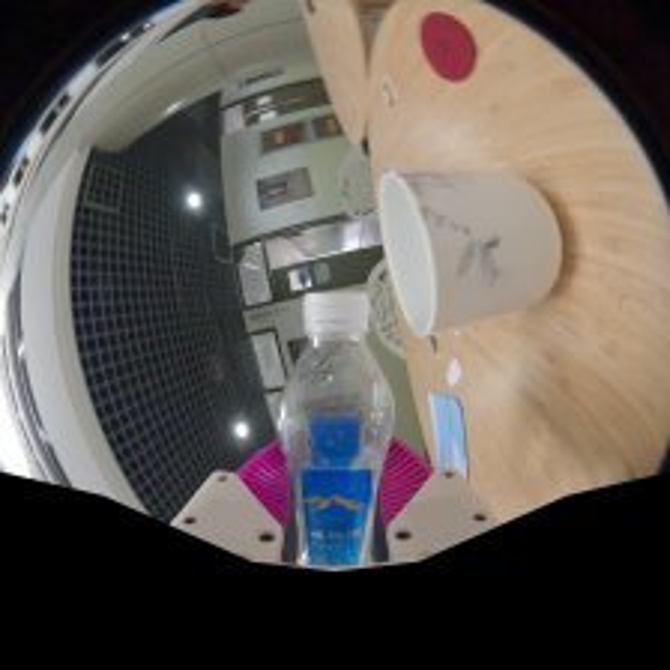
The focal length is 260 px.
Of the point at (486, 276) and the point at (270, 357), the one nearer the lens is the point at (486, 276).
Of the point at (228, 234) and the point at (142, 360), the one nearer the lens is the point at (142, 360).
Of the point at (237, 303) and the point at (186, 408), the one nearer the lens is the point at (186, 408).
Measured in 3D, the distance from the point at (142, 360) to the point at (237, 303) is 2.37 meters.
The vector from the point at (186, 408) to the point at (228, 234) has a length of 3.16 meters.
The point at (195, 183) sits 3.01 meters from the camera.
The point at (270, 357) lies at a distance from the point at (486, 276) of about 4.34 meters.
